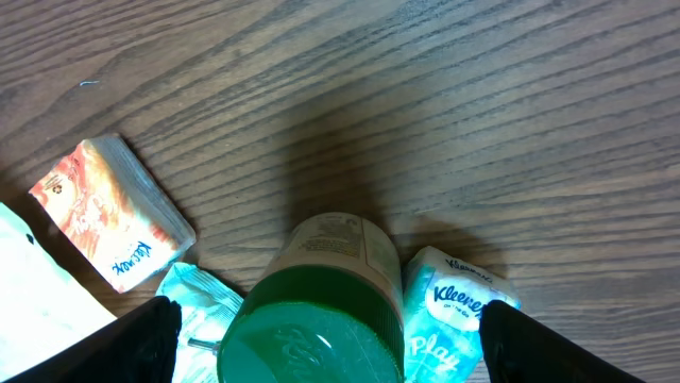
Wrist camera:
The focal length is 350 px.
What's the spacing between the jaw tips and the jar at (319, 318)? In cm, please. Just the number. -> 1.2
